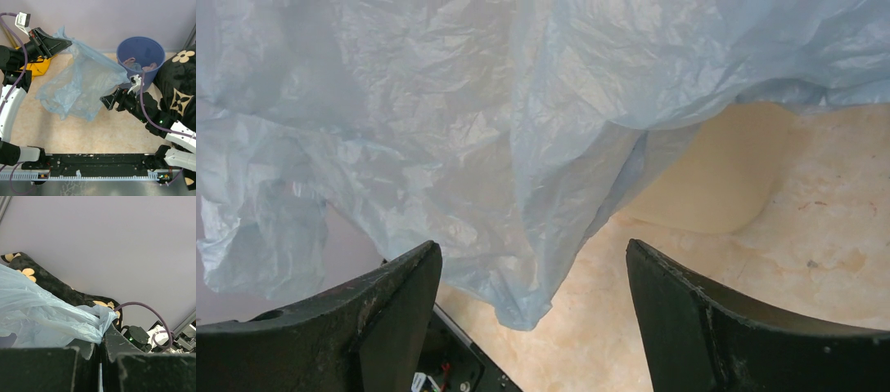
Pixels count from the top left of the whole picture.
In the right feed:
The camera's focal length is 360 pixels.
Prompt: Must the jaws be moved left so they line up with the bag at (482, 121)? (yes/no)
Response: Yes

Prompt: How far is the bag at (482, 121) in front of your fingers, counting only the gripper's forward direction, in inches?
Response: The bag at (482, 121): 3.4 in.

